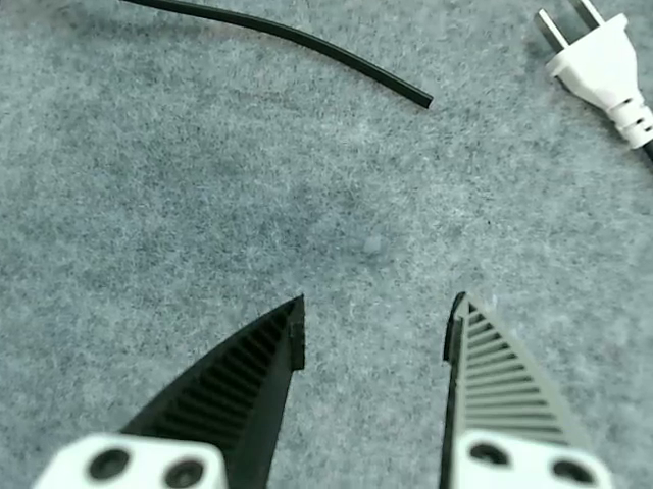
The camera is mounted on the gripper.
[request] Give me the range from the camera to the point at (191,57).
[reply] I'd say 6.5 inches.
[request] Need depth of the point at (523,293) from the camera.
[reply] About 5.8 inches from the camera.
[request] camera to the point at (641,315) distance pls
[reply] Roughly 5.7 inches.
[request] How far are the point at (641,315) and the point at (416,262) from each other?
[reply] It comes to 2.8 inches.
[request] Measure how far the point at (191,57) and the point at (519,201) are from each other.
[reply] Estimated: 4.9 inches.
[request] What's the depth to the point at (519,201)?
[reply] It's about 5.9 inches away.
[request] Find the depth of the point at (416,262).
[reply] Close to 6.0 inches.
